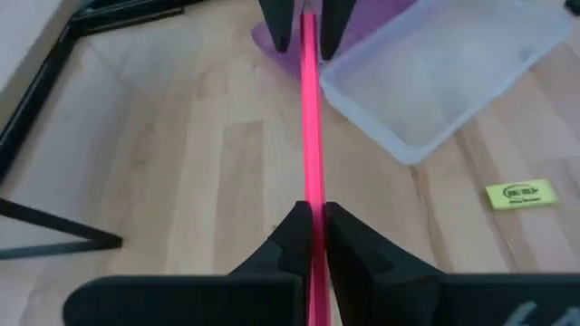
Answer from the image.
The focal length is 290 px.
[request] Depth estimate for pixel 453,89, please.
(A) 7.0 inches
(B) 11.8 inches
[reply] (B)
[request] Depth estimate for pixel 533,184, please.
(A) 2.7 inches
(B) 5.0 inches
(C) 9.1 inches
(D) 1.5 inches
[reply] (C)
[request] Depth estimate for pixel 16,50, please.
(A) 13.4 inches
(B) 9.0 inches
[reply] (B)
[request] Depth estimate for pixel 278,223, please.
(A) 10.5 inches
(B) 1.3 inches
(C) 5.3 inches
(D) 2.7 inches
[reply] (A)
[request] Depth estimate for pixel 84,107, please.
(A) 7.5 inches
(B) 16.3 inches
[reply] (B)
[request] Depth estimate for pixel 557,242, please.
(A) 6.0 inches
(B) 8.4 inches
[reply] (B)
